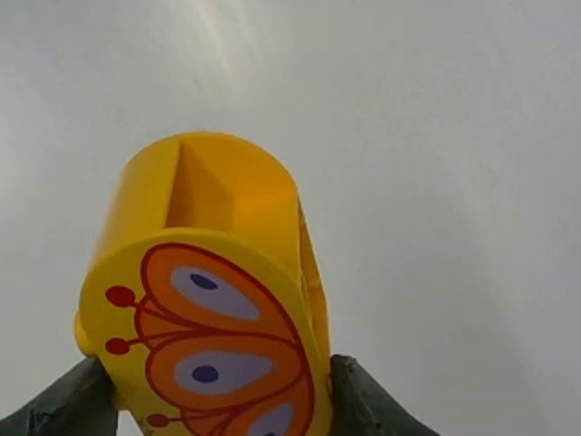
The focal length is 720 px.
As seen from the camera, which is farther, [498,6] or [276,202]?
[498,6]

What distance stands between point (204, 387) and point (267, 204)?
0.118 ft

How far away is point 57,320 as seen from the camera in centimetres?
30.8

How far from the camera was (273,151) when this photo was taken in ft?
1.02

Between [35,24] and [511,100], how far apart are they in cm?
20.5

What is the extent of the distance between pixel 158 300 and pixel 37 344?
0.705 feet

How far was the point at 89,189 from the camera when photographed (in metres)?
0.31

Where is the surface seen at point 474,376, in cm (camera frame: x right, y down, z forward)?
(8.3, 7.2, 32.3)

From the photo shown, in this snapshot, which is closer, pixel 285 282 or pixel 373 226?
pixel 285 282

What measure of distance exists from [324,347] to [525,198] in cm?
20.8

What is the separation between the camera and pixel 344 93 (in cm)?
31.1

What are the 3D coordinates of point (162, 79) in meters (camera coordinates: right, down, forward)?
(-0.055, -0.059, 0.306)

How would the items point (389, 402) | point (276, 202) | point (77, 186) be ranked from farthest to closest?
point (77, 186)
point (276, 202)
point (389, 402)

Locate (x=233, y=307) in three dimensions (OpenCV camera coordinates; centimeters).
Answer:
(-1.0, 1.5, 12.0)

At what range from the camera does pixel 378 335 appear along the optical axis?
31.9 centimetres

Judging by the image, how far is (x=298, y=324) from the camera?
0.402 feet

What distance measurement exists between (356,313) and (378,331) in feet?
0.04

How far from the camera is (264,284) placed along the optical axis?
0.385 ft

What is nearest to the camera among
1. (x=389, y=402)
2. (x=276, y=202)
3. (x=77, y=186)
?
(x=389, y=402)

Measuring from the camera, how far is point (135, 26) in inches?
11.97

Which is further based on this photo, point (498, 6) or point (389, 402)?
point (498, 6)

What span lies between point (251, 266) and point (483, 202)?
0.22m

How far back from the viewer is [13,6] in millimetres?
300
